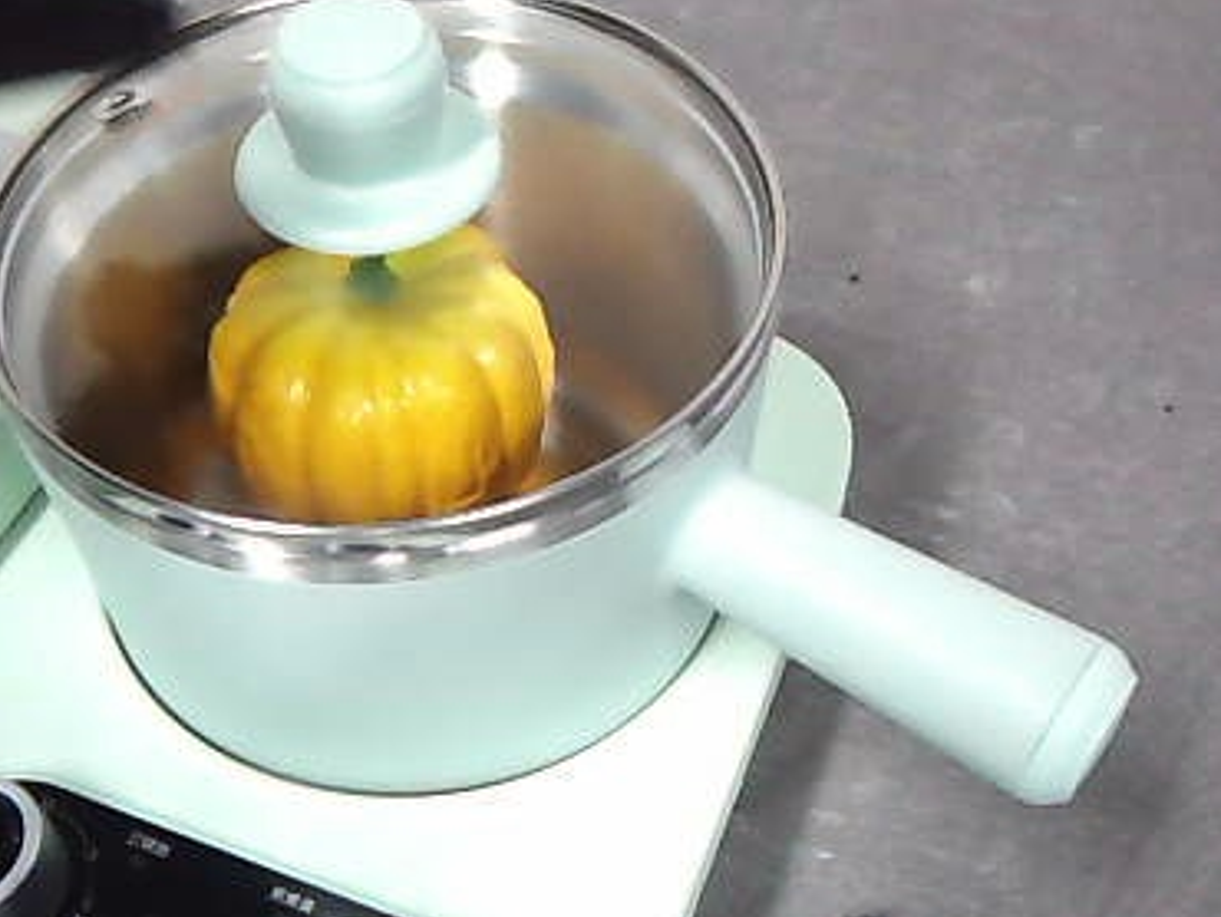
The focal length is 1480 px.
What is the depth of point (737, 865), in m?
0.369
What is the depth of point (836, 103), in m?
0.539
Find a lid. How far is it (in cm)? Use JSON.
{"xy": [625, 202], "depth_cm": 32.7}
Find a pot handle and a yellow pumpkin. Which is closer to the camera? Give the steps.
Pot handle: at (985, 674), depth ≈ 25.7 cm
Yellow pumpkin: at (384, 384), depth ≈ 32.4 cm
Compare the depths: 25.7 < 32.4
Closer to the camera: pot handle
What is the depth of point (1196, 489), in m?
0.429
